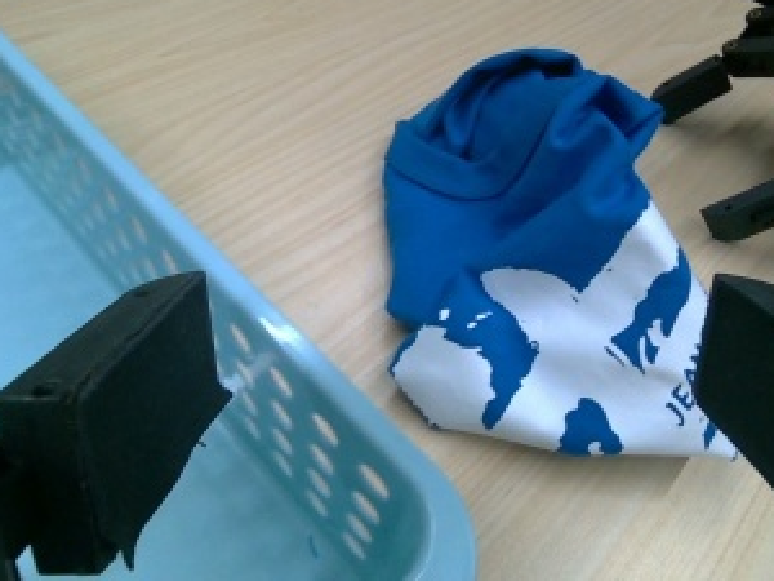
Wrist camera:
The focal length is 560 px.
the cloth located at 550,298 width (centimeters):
10
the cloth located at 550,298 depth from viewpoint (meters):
0.19
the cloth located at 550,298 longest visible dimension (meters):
0.15
